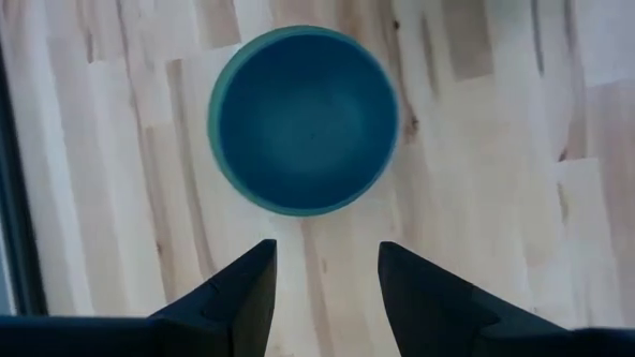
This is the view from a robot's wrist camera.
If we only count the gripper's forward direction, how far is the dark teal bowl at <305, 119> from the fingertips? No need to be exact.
25 cm.
